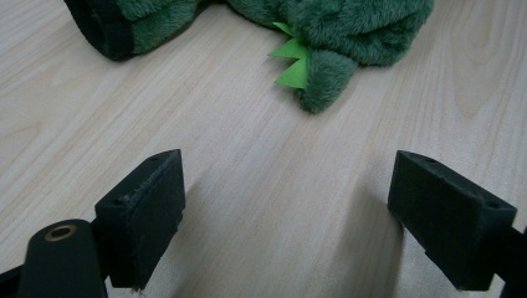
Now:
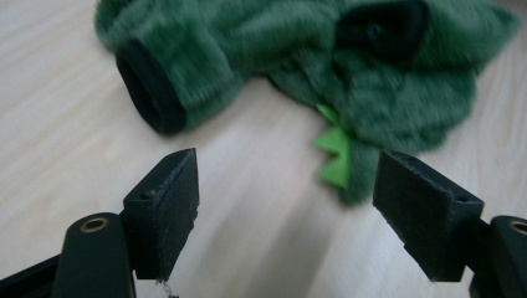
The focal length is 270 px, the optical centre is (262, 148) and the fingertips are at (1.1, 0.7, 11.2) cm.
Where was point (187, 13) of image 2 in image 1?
out of view
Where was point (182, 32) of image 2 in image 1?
out of view
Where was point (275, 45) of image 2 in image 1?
out of view
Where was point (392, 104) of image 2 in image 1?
[341, 1]
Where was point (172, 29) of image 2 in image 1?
out of view
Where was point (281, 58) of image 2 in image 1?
out of view
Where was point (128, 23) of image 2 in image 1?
out of view
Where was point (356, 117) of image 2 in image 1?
[306, 20]
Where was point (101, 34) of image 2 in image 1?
out of view
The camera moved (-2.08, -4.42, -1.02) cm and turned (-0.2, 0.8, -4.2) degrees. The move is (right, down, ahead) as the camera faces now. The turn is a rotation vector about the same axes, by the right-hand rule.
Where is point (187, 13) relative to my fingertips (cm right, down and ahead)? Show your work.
Match in image 1: out of view, so can't triangulate
Depth ≈ 13.6 cm
Right of the camera = (x - centre x) × depth / focal length = (187 - 262) × 13.6 / 270 = -3.8 cm
Down from the camera = (y - centre y) × depth / focal length = (13 - 148) × 13.6 / 270 = -6.8 cm
Offset = (right, down, depth) - fingertips = (-3.8, -6.8, 13.6) - (1.1, 0.7, 11.2) = (-4.9, -7.5, 2.4) cm
If I closed now, would that point be between the fingertips? no
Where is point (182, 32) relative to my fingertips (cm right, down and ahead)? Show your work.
Match in image 1: out of view, so can't triangulate
Depth ≈ 13.4 cm
Right of the camera = (x - centre x) × depth / focal length = (182 - 262) × 13.4 / 270 = -4.0 cm
Down from the camera = (y - centre y) × depth / focal length = (32 - 148) × 13.4 / 270 = -5.8 cm
Offset = (right, down, depth) - fingertips = (-4.0, -5.8, 13.4) - (1.1, 0.7, 11.2) = (-5.1, -6.5, 2.2) cm
If I closed now, would that point be between the fingertips? no
